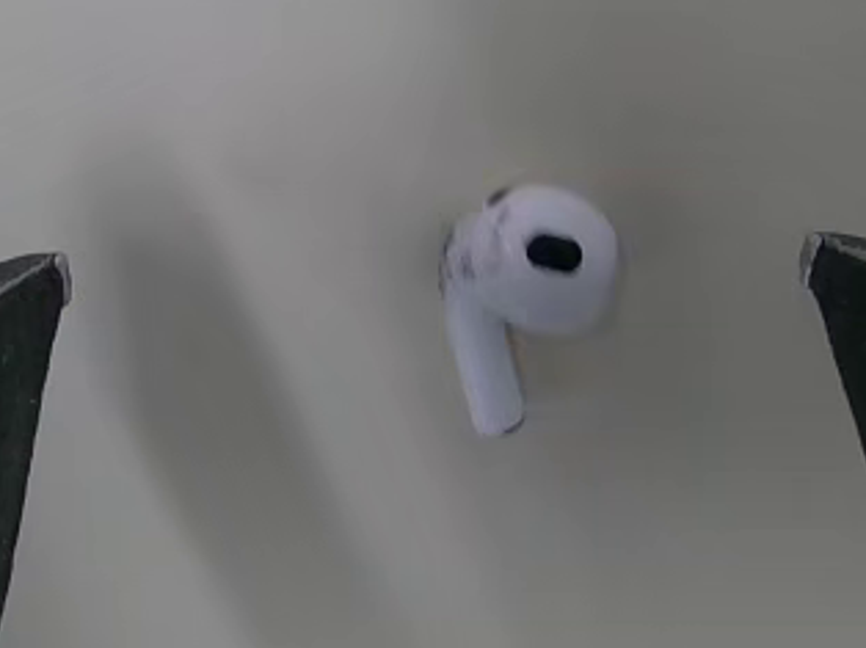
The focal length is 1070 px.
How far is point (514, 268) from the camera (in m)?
0.110
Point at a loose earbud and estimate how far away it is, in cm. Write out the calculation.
Pixel: (522, 268)
Opposite edges: (444, 246), (561, 338)
Span in pixels = sqrt((561 - 444)**2 + (338 - 246)**2) = 149 px
Real span ~ 1.6 cm
Depth = focal length * real span / span in pixels = 1070 * 1.6 / 149 = 11.5 cm
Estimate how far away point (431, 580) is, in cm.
13.5
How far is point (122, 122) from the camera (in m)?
0.115
